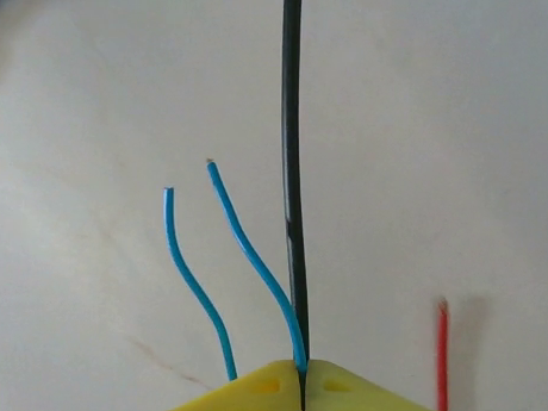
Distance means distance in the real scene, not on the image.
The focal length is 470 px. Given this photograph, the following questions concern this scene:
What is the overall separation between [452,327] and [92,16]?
0.527ft

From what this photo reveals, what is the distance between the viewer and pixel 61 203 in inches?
6.51

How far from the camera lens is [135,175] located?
0.533ft

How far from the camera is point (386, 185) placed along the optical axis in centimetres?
15.5

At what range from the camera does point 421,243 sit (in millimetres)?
155

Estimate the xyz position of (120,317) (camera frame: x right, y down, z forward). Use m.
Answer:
(-0.054, 0.039, 0.166)

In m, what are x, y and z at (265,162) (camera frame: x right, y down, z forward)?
(-0.003, -0.014, 0.158)

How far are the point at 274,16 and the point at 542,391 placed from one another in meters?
0.16

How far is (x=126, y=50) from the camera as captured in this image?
0.16 m

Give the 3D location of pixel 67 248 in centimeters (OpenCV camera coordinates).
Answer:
(-7.2, 1.5, 16.6)

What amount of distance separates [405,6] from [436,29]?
12 millimetres

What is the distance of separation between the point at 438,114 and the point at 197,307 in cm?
10.5

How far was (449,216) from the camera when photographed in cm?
15.4

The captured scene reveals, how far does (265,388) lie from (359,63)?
112mm

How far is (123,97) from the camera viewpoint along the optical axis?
16.1 centimetres

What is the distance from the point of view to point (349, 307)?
0.520ft

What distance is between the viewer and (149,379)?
0.17 m
